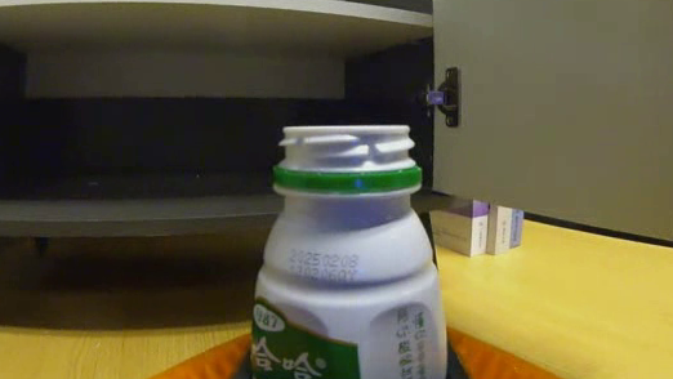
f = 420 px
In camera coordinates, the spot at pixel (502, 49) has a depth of 30.3 centimetres.
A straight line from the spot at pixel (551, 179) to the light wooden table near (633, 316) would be 24.9 centimetres long.
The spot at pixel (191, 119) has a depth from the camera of 56.5 centimetres.
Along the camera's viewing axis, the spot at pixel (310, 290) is 9.7 centimetres out.
